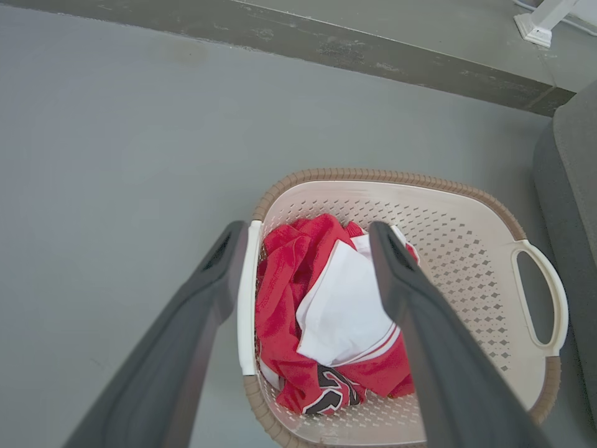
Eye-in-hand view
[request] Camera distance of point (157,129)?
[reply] It's about 40.3 centimetres away.
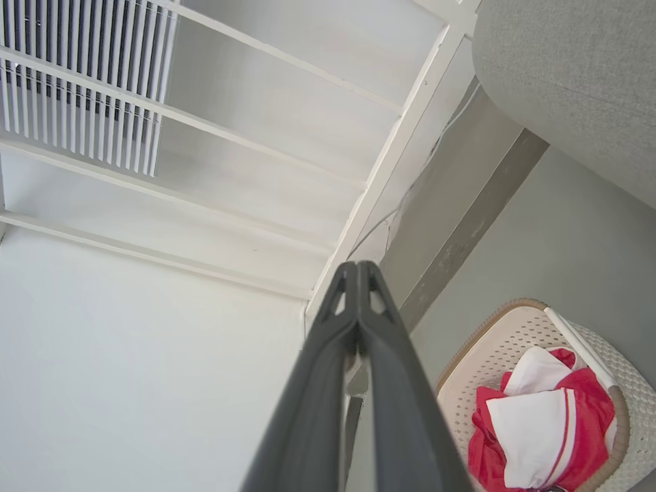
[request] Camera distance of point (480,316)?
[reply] It's about 61.8 centimetres away.
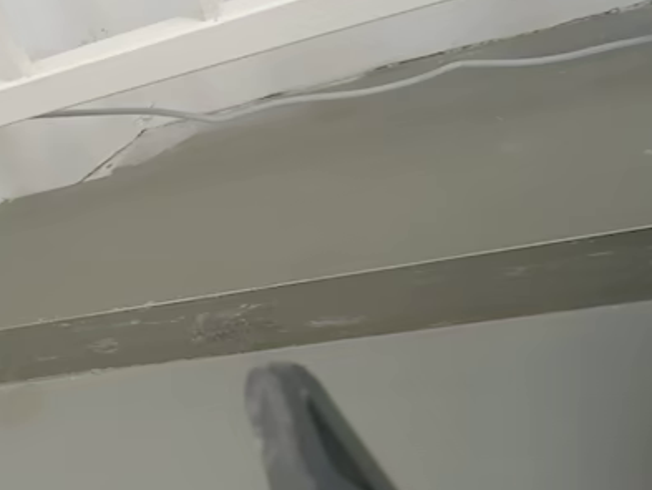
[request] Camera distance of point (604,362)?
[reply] It's about 67.0 centimetres away.
